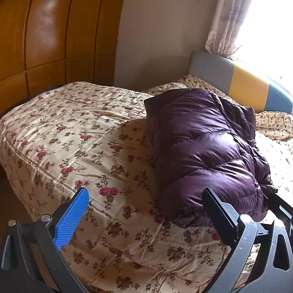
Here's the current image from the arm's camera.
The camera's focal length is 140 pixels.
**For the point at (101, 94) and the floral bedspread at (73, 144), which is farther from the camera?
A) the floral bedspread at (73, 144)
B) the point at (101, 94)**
B) the point at (101, 94)

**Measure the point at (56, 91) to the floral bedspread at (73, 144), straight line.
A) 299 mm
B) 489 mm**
B) 489 mm

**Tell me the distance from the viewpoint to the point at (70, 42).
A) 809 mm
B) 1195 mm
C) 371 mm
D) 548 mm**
A) 809 mm

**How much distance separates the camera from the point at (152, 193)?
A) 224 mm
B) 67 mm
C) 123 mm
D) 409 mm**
A) 224 mm

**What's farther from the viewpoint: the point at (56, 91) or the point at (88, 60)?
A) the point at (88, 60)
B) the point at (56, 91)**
A) the point at (88, 60)

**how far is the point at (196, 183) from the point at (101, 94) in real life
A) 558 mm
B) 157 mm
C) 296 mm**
A) 558 mm

